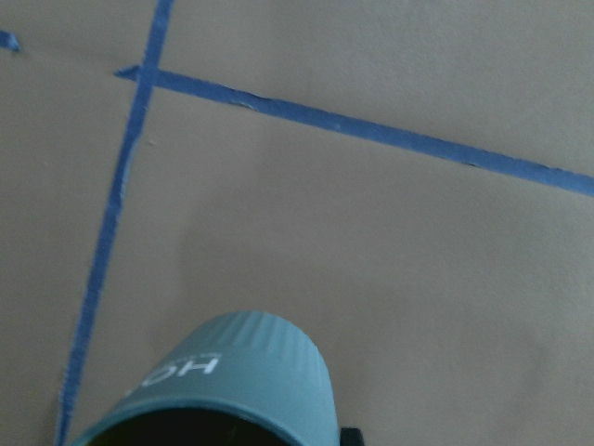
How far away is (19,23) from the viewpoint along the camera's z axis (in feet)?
0.828

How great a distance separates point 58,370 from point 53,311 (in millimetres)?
35

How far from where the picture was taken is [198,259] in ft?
0.814

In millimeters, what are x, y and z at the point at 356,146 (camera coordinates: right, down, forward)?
(33, -43, 243)

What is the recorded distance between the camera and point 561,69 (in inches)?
9.33

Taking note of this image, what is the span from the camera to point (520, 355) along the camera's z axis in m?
0.240

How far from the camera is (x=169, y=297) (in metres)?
0.249

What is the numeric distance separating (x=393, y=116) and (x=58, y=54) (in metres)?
0.198

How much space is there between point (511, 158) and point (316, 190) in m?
0.110

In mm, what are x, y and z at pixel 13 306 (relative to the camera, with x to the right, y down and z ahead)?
(-169, 50, 254)

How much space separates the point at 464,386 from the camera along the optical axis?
0.241 metres

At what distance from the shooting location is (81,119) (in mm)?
251

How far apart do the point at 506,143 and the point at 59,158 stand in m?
0.256

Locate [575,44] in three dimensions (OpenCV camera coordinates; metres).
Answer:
(0.154, -0.098, 0.236)

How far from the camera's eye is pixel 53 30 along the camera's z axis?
251 mm

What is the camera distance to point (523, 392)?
24.0cm

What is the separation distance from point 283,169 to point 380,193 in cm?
5.7

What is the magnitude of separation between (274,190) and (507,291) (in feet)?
0.466
